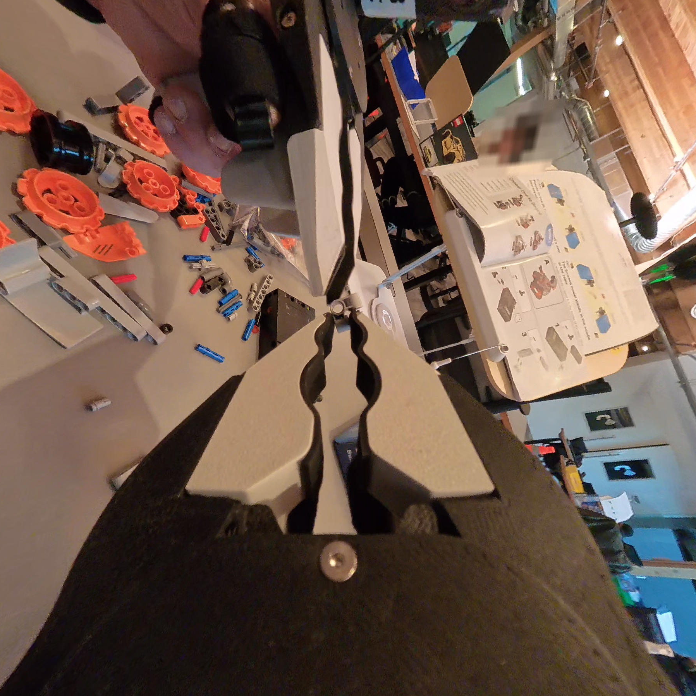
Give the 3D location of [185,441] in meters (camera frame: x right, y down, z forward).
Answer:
(-0.038, 0.022, 0.073)

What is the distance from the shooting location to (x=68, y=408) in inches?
6.69

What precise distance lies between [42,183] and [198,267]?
10.2 cm

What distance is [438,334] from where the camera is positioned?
4.822ft

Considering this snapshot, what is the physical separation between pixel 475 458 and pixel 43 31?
37.7 cm

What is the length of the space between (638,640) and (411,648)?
3.4 cm

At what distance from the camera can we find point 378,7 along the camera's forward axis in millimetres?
165

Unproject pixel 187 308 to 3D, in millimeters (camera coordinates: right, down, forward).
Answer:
(-128, -32, 248)

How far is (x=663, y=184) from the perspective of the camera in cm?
446.9

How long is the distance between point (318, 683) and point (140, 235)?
0.277 metres

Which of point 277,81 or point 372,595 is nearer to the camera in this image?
point 372,595

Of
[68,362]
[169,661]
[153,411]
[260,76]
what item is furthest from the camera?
[153,411]

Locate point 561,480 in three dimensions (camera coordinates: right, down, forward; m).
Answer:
(2.529, 1.569, 3.759)

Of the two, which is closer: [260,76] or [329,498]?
[260,76]

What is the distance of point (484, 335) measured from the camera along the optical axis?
417mm

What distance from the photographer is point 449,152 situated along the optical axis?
1.785 m

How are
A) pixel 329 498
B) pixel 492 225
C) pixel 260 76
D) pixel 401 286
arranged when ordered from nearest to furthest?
pixel 260 76
pixel 329 498
pixel 492 225
pixel 401 286

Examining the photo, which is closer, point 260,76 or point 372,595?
point 372,595

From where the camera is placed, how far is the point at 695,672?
2.494m

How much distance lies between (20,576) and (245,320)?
0.208 meters

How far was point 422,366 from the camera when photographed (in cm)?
9.9

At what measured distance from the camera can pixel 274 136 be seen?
129 millimetres

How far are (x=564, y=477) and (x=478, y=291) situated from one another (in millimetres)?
4091
